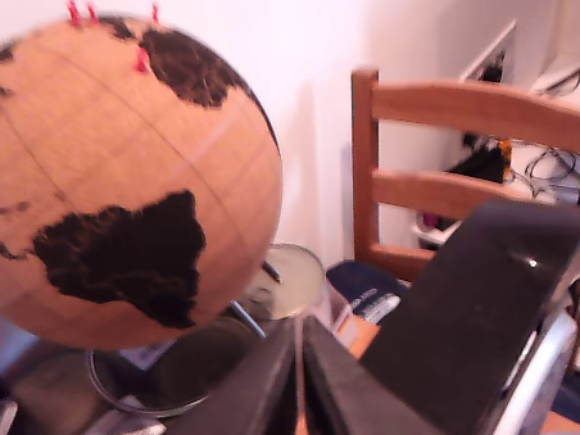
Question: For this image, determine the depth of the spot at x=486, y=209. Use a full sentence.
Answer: In camera coordinates, the spot at x=486, y=209 has a depth of 8.0 inches.

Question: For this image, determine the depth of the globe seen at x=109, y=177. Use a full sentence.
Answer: In camera coordinates, the globe seen at x=109, y=177 has a depth of 12.3 inches.

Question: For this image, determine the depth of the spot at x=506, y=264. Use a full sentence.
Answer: In camera coordinates, the spot at x=506, y=264 has a depth of 7.1 inches.

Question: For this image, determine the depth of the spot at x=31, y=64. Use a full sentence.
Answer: In camera coordinates, the spot at x=31, y=64 has a depth of 12.7 inches.

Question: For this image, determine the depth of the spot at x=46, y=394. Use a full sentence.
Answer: In camera coordinates, the spot at x=46, y=394 has a depth of 20.2 inches.

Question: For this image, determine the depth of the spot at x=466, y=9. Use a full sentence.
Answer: In camera coordinates, the spot at x=466, y=9 has a depth of 43.7 inches.

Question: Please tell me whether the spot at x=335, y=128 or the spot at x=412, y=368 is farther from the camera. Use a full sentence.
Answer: Given the spot at x=335, y=128 and the spot at x=412, y=368, the farther one from the lens is the spot at x=335, y=128.

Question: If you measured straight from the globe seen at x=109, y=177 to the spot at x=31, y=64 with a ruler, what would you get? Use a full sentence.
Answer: The vector from the globe seen at x=109, y=177 to the spot at x=31, y=64 has a length of 3.2 inches.

